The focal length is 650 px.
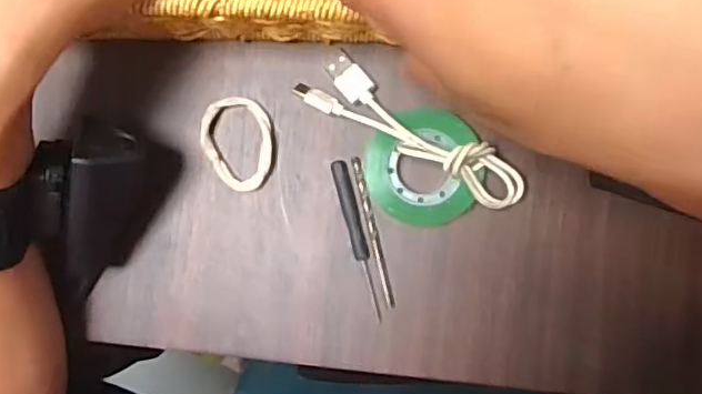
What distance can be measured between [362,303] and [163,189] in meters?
0.116

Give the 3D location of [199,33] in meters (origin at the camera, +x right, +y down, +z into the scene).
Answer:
(-0.072, -0.078, 0.307)

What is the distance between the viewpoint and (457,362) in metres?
0.319

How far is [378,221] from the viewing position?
315mm

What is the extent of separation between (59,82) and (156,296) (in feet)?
0.391

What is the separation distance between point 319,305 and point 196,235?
0.230 feet

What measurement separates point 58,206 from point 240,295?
0.096 metres

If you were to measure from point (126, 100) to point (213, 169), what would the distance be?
58 millimetres

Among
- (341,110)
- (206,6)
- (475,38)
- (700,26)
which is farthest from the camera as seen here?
(341,110)

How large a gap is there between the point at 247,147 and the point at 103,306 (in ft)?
0.358

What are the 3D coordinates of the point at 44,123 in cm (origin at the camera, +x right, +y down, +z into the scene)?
(-15.6, -3.7, 32.3)

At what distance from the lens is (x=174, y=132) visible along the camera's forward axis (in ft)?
1.067

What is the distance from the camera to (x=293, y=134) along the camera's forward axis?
319mm

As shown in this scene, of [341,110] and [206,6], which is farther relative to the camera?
[341,110]

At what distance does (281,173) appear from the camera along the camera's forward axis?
319 mm

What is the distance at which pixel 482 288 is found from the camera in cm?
31.4

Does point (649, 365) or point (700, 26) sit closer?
point (700, 26)

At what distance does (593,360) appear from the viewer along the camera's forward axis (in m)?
0.312

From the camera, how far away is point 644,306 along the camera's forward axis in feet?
1.024

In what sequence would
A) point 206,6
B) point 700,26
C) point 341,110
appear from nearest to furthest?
point 700,26 → point 206,6 → point 341,110

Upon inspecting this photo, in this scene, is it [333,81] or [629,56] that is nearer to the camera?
[629,56]

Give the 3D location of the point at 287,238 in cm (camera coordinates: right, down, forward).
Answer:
(-3.2, 2.0, 31.9)

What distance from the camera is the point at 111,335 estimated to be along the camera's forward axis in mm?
321
